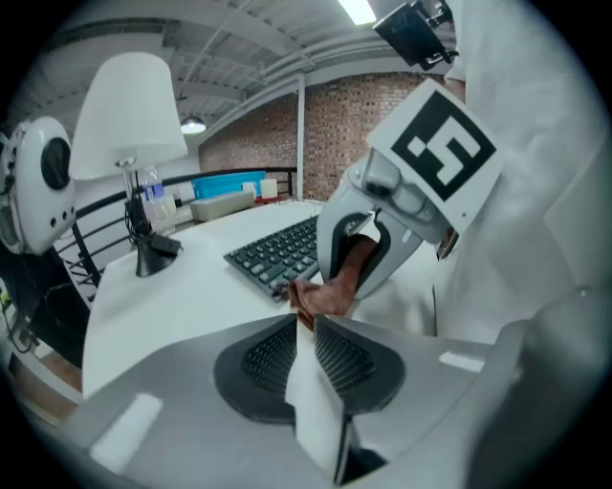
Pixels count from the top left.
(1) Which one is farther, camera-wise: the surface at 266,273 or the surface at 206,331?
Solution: The surface at 266,273
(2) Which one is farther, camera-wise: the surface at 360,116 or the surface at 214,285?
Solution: The surface at 360,116
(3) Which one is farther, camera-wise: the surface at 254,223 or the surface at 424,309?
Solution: The surface at 254,223
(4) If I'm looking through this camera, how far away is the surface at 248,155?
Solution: 291.7 cm
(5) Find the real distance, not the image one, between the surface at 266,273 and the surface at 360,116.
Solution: 227.3 cm
